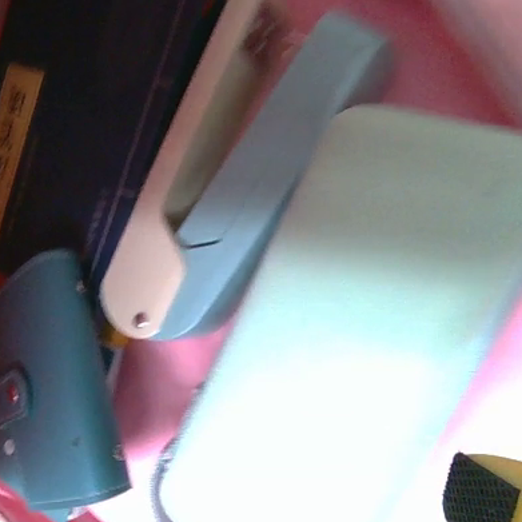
If the camera turned toward the pale mint case at (382, 326) and badly overshot, from which edge of the view would the pale mint case at (382, 326) leave, right or left? Left.
Suppose the image is cut down the middle and the two halves trade places. Would the small teal case at (54, 394) then sit in the right-hand half? Yes.
Would cropping away the right half of the photo leave the dark blue book in it? Yes.
Suppose a robot must pull the small teal case at (54, 394), not push it, so it ends up further off-centre in the image. Which side of the small teal case at (54, 394) should the gripper hold, left or right? Left.
